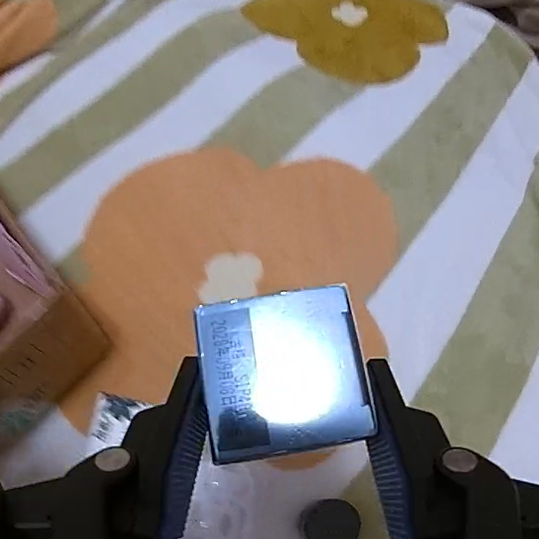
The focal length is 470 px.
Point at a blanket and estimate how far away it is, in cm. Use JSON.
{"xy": [432, 164], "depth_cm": 42.6}
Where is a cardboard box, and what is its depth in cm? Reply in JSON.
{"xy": [22, 379], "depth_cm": 23.1}
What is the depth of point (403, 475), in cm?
7.5
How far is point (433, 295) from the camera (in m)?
0.348
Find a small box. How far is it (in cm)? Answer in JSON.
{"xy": [285, 371], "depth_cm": 9.9}
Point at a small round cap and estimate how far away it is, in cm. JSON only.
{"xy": [330, 525], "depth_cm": 24.2}
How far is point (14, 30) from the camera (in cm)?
44.8
